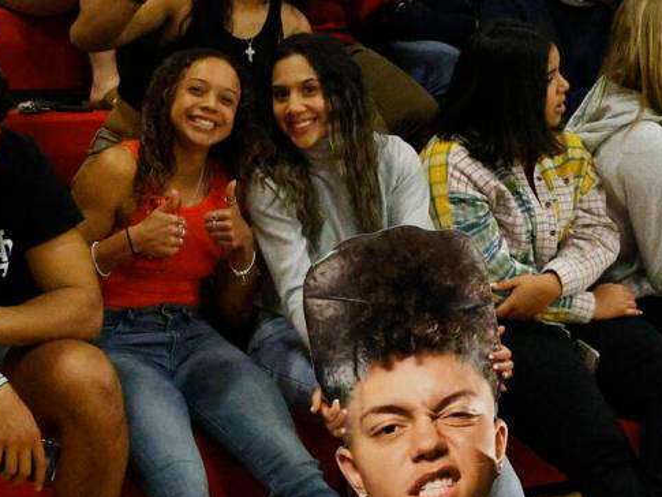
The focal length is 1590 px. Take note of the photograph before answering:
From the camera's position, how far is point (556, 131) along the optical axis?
9.63ft

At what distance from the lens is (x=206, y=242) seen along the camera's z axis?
2.70 meters

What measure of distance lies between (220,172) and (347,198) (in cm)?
23

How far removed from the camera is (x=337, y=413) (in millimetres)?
2124

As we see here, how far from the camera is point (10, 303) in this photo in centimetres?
252

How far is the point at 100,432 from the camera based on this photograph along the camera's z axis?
2448mm

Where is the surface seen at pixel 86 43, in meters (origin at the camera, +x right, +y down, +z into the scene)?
(-0.47, -0.40, 3.10)

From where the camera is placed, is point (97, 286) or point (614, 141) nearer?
point (97, 286)

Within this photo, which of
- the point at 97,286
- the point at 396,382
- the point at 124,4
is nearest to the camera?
the point at 396,382

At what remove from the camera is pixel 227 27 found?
10.3 ft

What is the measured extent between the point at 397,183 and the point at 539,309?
349mm

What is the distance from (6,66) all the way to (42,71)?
85 mm

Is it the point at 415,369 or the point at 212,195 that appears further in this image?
the point at 212,195

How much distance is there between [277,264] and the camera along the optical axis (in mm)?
2676

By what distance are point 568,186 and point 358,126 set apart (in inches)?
17.8

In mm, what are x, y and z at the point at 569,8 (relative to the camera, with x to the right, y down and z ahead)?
(545, -546, 3647)

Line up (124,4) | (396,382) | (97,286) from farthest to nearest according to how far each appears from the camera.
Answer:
1. (124,4)
2. (97,286)
3. (396,382)

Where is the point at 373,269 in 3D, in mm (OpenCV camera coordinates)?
(56, 28, 2100)

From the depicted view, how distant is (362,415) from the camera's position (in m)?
2.11

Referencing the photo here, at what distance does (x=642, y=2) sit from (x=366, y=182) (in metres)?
0.77

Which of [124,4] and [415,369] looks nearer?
[415,369]

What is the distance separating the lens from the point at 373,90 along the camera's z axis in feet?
10.7

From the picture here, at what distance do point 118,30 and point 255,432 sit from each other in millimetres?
897
